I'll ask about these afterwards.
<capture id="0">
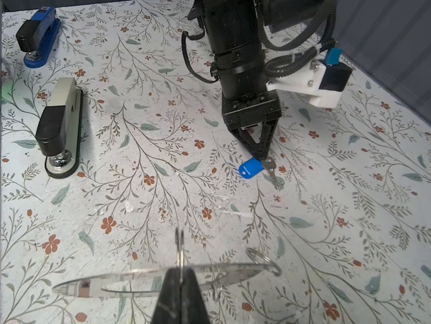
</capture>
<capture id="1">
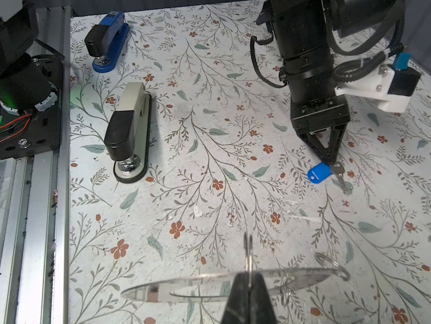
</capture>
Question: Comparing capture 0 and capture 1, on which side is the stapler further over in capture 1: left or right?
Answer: right

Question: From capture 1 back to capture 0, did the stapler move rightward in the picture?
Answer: no

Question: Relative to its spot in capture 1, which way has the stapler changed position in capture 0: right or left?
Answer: left

